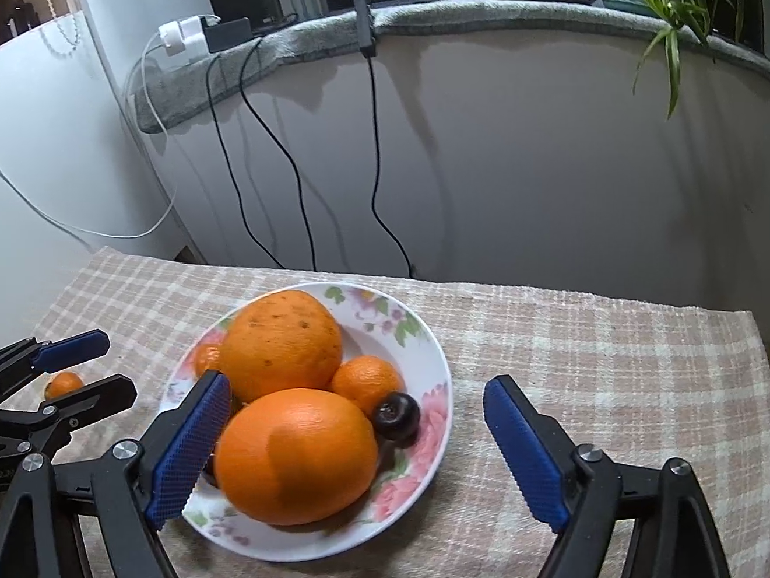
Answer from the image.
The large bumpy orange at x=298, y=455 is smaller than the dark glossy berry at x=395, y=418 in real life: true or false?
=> false
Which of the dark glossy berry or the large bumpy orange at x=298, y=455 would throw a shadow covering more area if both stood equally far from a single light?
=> the large bumpy orange
